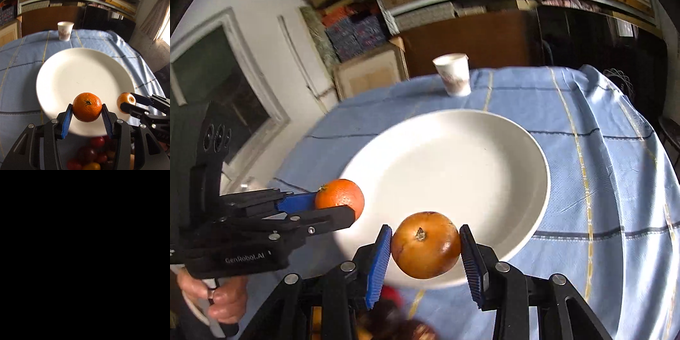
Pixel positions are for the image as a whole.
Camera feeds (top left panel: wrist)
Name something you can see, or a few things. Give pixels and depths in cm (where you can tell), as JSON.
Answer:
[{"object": "plate", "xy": [61, 73], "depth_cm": 21.3}, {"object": "cup", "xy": [65, 31], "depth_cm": 28.2}, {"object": "cloth", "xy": [15, 78]}]

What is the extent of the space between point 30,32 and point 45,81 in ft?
3.636

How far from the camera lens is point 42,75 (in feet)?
0.558

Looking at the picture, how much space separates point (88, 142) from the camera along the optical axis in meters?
0.140

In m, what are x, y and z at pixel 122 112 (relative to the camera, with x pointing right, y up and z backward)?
(0.072, -0.052, -0.134)

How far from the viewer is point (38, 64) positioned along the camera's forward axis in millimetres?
223

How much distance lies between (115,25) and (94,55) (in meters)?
1.176

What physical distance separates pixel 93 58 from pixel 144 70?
10.52 inches

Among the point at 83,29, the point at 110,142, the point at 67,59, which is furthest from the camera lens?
the point at 83,29

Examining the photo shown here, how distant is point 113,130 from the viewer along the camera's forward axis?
6.6cm

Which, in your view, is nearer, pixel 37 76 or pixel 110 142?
pixel 110 142

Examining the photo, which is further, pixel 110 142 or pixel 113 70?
pixel 113 70

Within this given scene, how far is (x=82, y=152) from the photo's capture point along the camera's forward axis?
10.1cm

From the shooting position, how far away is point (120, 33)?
107.6cm

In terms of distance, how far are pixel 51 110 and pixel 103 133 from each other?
0.341ft

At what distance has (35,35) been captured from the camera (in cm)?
32.2

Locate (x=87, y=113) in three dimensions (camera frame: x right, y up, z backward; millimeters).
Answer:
(3, -36, -95)

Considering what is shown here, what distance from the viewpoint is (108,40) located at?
42.3 centimetres
